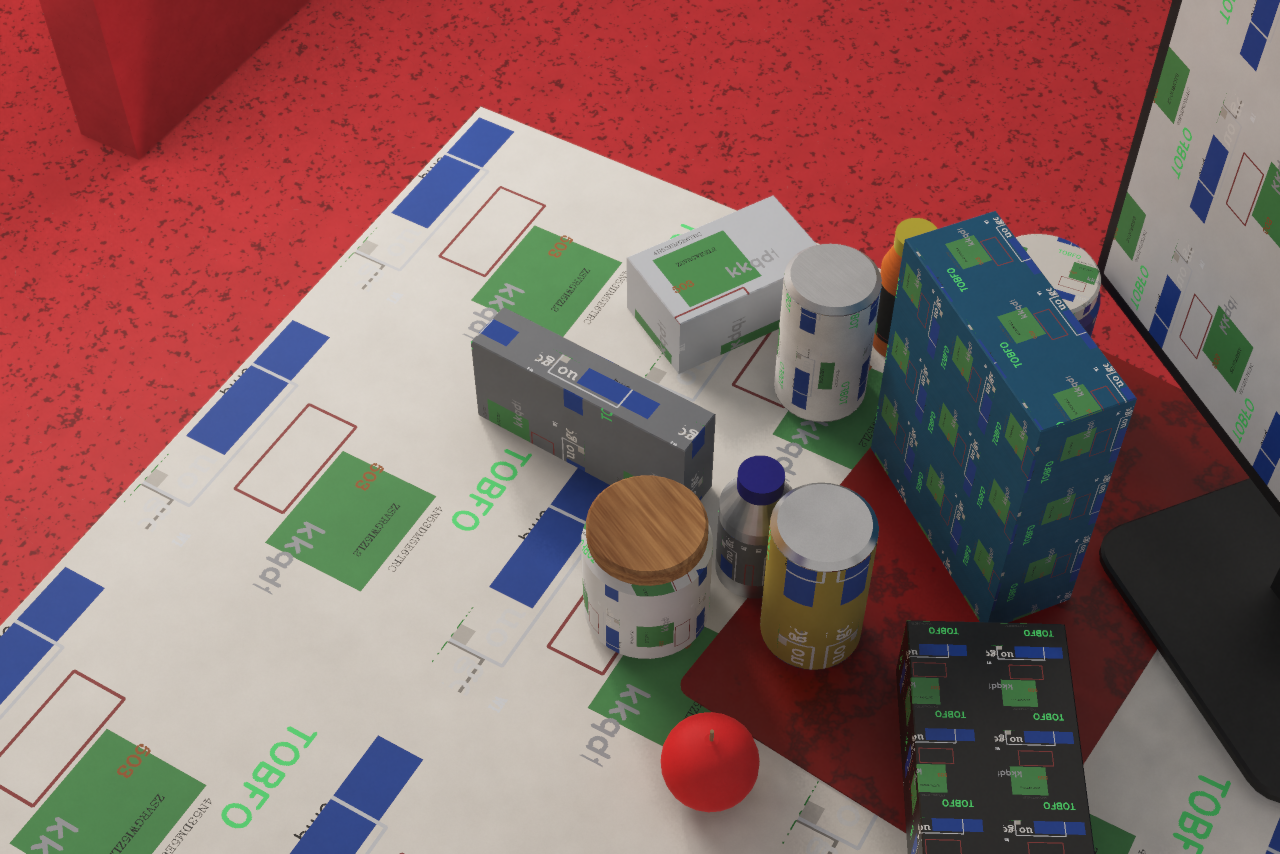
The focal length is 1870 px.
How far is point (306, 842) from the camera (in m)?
1.137
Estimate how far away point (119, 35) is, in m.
2.438
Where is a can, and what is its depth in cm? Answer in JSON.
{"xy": [826, 331], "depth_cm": 125.8}
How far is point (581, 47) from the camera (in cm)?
273.5
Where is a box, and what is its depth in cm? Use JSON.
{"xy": [715, 283], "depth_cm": 134.6}
